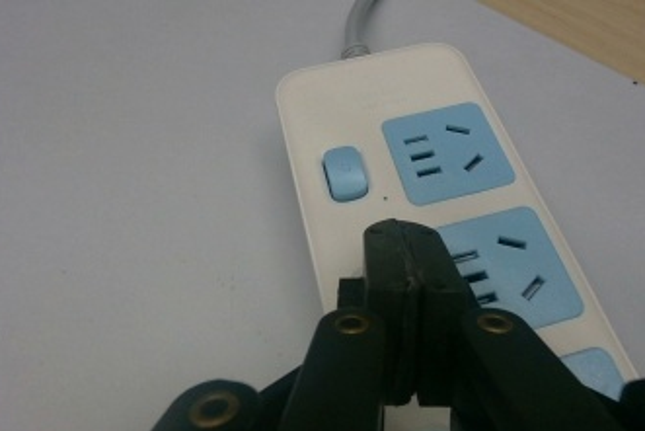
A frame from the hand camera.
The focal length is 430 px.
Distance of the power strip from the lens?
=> 13.4 centimeters
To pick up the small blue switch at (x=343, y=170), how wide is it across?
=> 1.2 centimeters
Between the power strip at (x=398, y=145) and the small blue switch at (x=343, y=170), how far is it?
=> 2.0 centimeters
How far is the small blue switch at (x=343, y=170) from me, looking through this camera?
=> 12.8 centimeters
